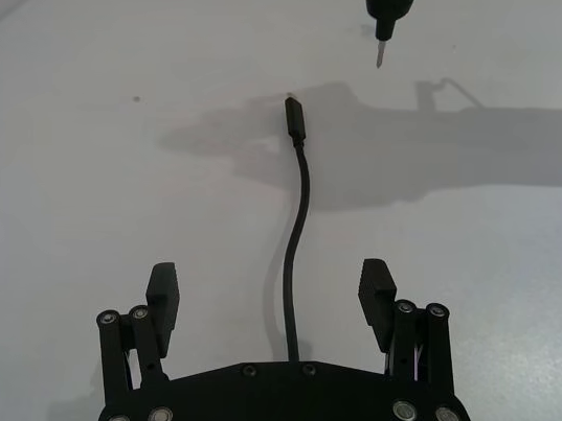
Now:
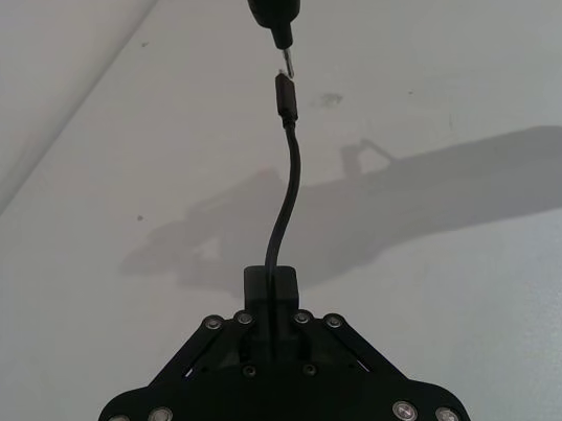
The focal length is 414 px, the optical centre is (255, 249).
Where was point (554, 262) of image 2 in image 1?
out of view
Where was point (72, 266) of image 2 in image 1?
[59, 136]
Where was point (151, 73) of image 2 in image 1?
out of view
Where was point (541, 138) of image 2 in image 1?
out of view
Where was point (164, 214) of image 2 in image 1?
[177, 108]
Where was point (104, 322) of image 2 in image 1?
[89, 201]
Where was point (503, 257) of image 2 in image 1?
[528, 229]
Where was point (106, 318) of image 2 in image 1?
[92, 198]
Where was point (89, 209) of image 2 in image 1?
[88, 82]
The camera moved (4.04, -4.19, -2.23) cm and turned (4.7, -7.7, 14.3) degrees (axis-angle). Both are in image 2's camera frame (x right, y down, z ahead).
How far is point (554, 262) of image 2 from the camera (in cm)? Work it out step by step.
Same point in image 1: out of view, so can't triangulate
Estimated depth: about 23.7 cm
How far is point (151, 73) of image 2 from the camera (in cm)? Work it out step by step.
Same point in image 1: out of view, so can't triangulate
Estimated depth: about 51.9 cm
